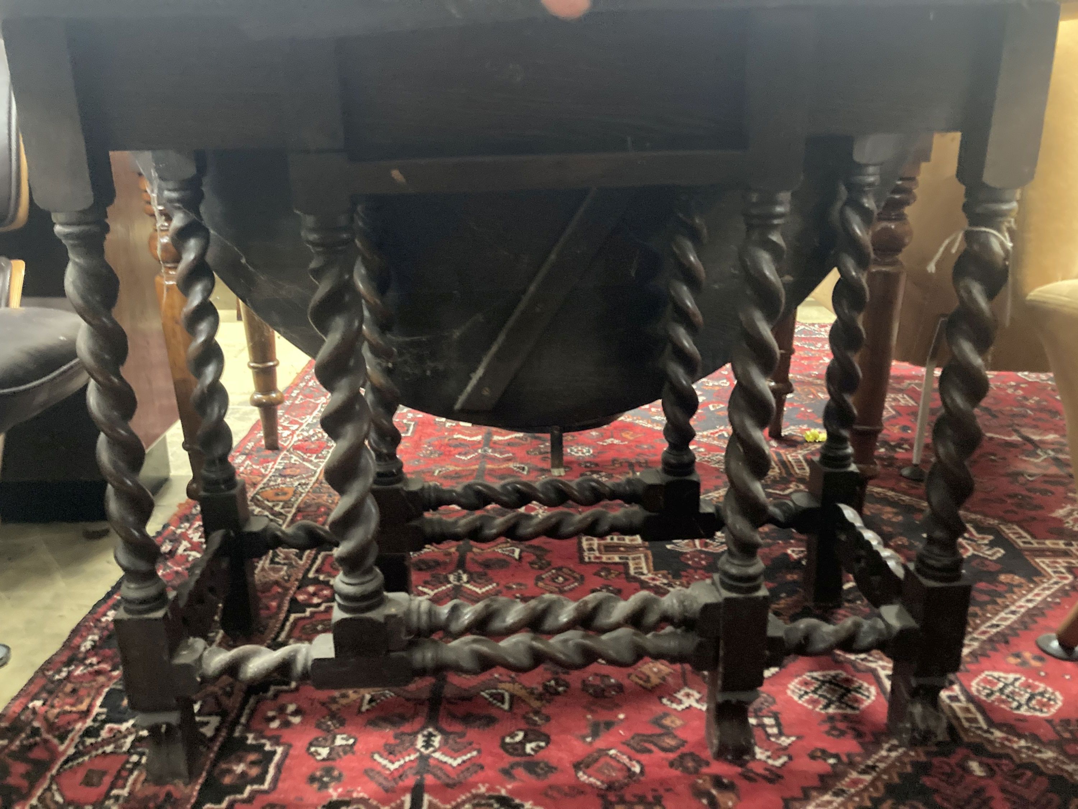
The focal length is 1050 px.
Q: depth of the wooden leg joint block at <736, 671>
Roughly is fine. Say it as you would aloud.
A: nine hundred fifty-six millimetres
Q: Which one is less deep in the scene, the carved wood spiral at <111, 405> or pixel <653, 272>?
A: the carved wood spiral at <111, 405>
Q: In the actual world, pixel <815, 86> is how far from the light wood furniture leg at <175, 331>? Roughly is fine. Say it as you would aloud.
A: eight hundred seventy-two millimetres
